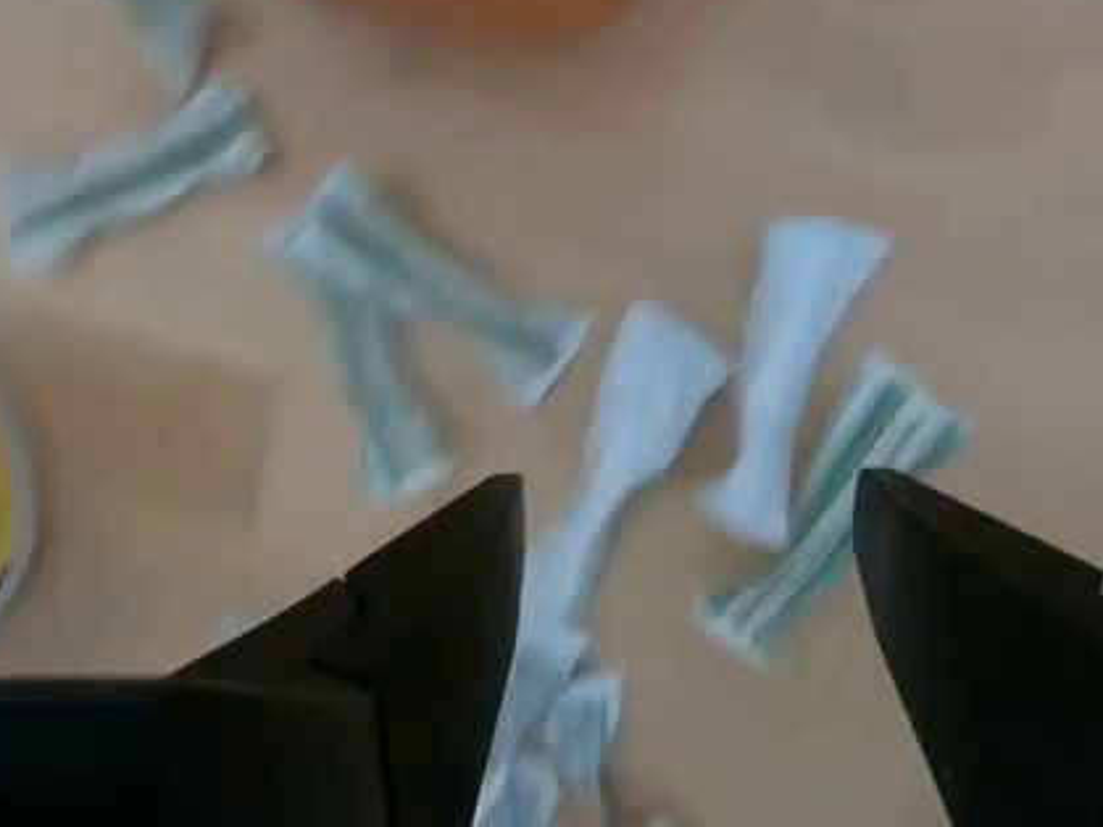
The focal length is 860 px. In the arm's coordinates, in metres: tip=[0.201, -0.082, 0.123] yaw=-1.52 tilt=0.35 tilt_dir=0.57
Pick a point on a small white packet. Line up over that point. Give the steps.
Small white packet: pixel (825, 251)
Spot straight below the gripper: (728, 398)
Error right in the picture ≈ 0.026 m
Error up in the picture ≈ 0.041 m
Picture right, in the arm's axes = (cos(yaw), sin(yaw)) = (cos(-1.52), sin(-1.52)) = (0.051, -0.999)
Picture up, in the arm's axes = (-sin(yaw), cos(yaw)) = (0.999, 0.051)
Move = error right × picture right + error up × picture up = 0.026 × (0.051, -0.999) + 0.041 × (0.999, 0.051) = (0.042, -0.024) m
Target = tip + move = (0.201, -0.082) + (0.042, -0.024) = (0.243, -0.106) m
Distance to move = √(0.042² + (-0.024)²) = 0.048 m
Lined up before moving (within 0.02 m)? 0.048 ≥ 0.02, so no
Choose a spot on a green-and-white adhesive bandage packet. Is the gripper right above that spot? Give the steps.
Green-and-white adhesive bandage packet: pixel (896, 430)
Spot straight below the gripper: (728, 398)
Error right in the picture ≈ 0.046 m
Error up in the picture ≈ -0.007 m
Picture right, in the arm's axes = (cos(yaw), sin(yaw)) = (cos(-1.52), sin(-1.52)) = (0.051, -0.999)
Picture up, in the arm's axes = (-sin(yaw), cos(yaw)) = (0.999, 0.051)
Move = error right × picture right + error up × picture up = 0.046 × (0.051, -0.999) + (-0.007) × (0.999, 0.051) = (-0.005, -0.046) m
Target = tip + move = (0.201, -0.082) + (-0.005, -0.046) = (0.196, -0.128) m
Distance to move = √((-0.005)² + (-0.046)²) = 0.046 m
Lined up (within 0.02 m)? 0.046 ≥ 0.02, so no
